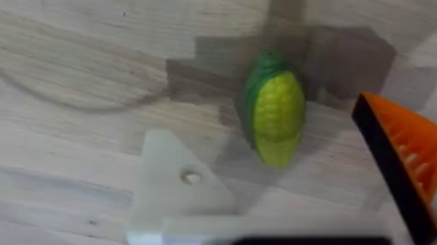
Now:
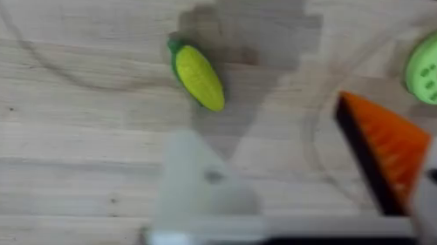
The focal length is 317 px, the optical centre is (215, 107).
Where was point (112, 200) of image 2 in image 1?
[91, 222]
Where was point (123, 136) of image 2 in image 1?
[117, 160]
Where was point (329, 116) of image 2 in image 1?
hidden
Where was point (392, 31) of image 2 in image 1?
out of view
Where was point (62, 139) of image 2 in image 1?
[28, 148]
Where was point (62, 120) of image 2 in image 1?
[29, 125]
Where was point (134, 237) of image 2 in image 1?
out of view
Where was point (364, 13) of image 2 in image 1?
out of view
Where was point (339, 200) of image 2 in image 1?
out of view
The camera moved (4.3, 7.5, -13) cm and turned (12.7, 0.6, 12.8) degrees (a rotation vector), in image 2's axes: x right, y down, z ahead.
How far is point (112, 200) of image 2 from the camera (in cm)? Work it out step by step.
In image 1: (91, 222)
Lens distortion: small
Without the rotation = (91, 222) rotated by (-12.7, -0.6, -12.8) degrees = (112, 340)
Shift in y = 340 - 200 = 140 px
Pixels from centre = 340 - 107 = 233 px
Depth = (focal length * move down - pixels from centre * move ahead) / shift = (317 * 7.5 - 233 * (-13)) / 140 = (2377.5 - (-3029)) / 140 = 5406.5 / 140 = 38.6 cm
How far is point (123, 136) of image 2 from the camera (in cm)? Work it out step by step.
In image 1: (117, 160)
Lens distortion: small
Without the rotation = (117, 160) rotated by (-12.7, -0.6, -12.8) degrees = (130, 259)
Shift in y = 259 - 136 = 123 px
Pixels from centre = 259 - 107 = 152 px
Depth = (focal length * move down - pixels from centre * move ahead) / shift = (317 * 7.5 - 152 * (-13)) / 123 = (2377.5 - (-1976)) / 123 = 4353.5 / 123 = 35.4 cm
